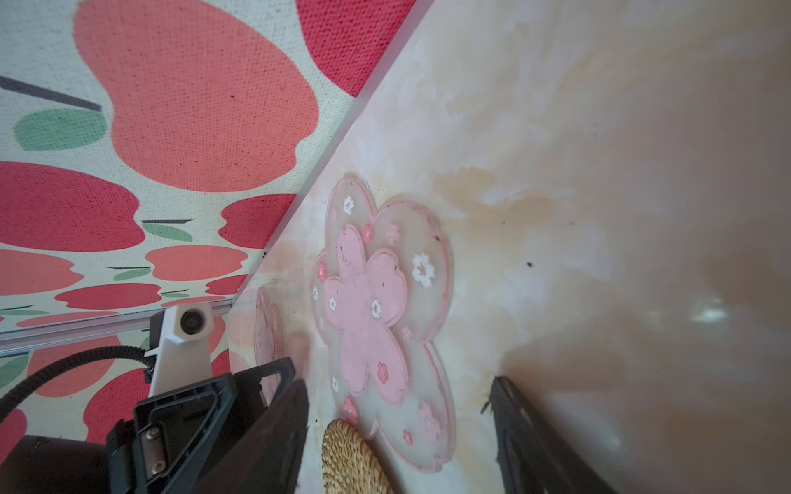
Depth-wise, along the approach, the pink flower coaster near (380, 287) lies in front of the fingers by 6 cm.
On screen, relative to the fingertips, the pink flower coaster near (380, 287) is higher.
